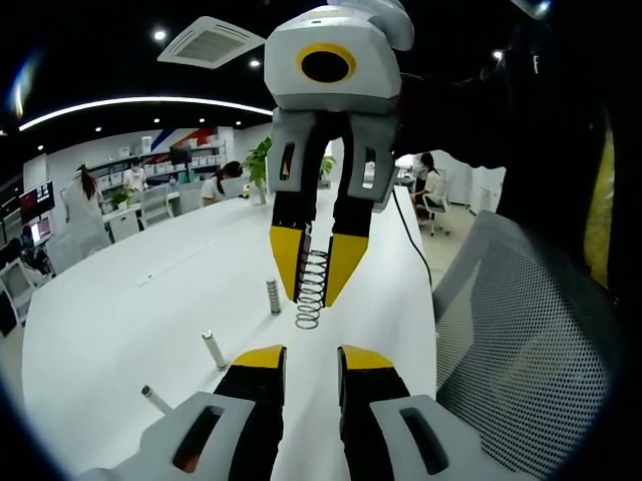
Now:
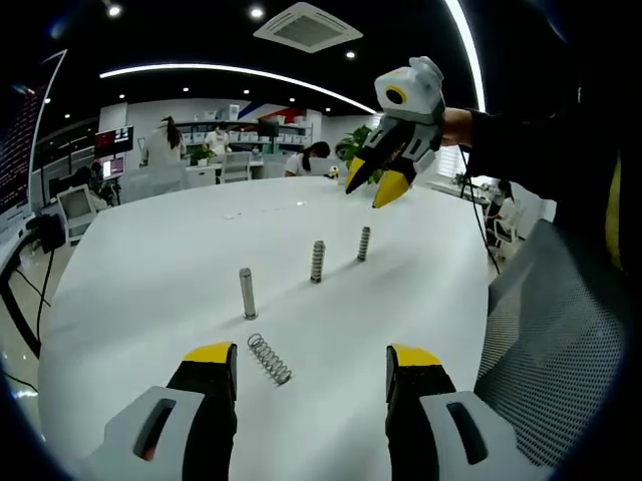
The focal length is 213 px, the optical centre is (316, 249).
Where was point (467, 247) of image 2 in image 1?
[399, 248]
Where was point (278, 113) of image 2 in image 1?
[189, 137]
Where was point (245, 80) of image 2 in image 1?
[154, 109]
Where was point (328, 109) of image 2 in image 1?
[238, 123]
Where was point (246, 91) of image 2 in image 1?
[156, 120]
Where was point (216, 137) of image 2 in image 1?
[132, 175]
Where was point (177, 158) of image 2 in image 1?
[96, 208]
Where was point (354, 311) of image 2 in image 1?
hidden
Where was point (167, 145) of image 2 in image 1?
[83, 197]
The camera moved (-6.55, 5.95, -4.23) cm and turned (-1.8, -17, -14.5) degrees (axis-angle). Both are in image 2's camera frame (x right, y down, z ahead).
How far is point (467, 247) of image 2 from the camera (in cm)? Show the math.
In image 1: (399, 248)
Lens distortion: too large to triangulate
Estimated depth ≈ 46.6 cm
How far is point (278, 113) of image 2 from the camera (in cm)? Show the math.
In image 1: (189, 137)
Lens distortion: too large to triangulate
Estimated depth ≈ 553.2 cm
